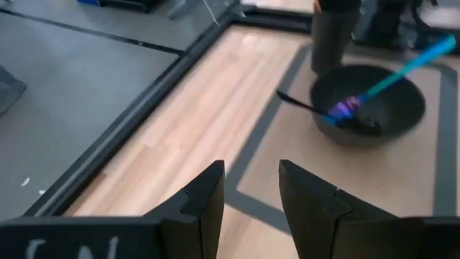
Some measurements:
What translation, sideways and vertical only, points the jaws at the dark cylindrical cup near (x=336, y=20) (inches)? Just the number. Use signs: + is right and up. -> [6.1, 3.8]
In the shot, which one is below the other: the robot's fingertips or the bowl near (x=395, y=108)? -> the robot's fingertips
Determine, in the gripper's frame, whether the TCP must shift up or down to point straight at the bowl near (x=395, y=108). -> down
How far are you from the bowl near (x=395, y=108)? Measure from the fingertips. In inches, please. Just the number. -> 13.4
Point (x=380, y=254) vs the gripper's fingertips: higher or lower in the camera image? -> lower
